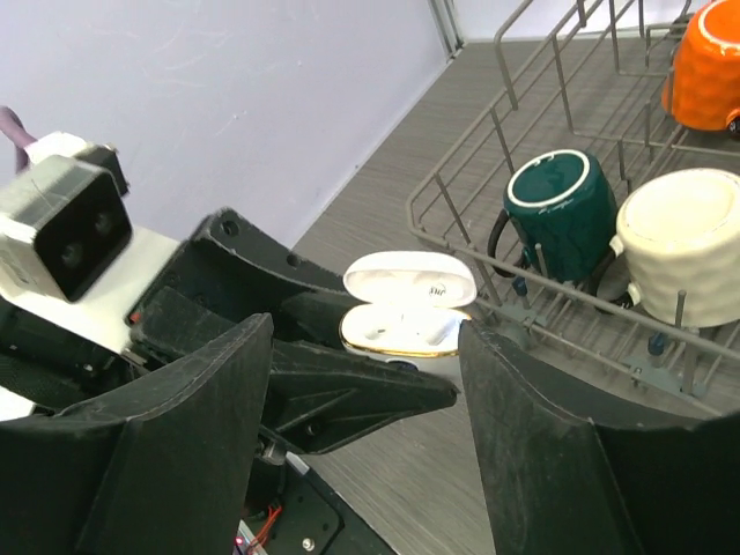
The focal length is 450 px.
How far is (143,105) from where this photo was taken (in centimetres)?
55.7

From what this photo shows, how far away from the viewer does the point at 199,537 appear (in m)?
0.091

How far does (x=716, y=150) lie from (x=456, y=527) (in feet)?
1.390

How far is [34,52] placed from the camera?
1.551 feet

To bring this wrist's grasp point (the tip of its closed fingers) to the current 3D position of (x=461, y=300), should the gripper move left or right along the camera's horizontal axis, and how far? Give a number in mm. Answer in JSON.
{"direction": "right", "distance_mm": 36}

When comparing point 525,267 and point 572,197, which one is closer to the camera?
point 572,197

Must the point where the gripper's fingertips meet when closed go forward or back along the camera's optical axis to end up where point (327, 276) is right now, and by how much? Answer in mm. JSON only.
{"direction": "forward", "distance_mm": 53}

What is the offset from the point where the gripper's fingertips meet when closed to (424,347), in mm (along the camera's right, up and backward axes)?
(22, -7, -14)

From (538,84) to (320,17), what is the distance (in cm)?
33.7

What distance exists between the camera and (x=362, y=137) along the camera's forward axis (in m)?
0.802

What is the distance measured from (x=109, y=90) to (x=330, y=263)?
33.7 centimetres

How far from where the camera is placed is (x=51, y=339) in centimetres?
20.8

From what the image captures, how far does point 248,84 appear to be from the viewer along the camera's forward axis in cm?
63.5

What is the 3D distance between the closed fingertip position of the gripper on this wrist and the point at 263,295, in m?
0.075

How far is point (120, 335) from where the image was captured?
0.176 meters

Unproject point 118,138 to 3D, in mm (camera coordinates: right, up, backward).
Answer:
(-311, 170, -550)

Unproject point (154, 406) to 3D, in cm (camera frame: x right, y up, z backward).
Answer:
(-3.7, -2.2, -7.6)

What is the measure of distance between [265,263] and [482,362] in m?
0.112

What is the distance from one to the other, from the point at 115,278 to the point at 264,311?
6.3 centimetres

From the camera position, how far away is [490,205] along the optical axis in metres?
0.558

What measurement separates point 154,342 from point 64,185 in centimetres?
6.2

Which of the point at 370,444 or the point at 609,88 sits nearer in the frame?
the point at 370,444

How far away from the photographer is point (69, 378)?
218 millimetres

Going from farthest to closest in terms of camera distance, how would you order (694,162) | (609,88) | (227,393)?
(609,88)
(694,162)
(227,393)

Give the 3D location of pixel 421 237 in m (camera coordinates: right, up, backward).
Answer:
(0.040, 0.031, -0.361)

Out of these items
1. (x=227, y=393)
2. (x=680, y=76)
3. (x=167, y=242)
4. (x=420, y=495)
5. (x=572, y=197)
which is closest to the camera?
(x=227, y=393)

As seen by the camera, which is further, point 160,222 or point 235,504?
point 160,222
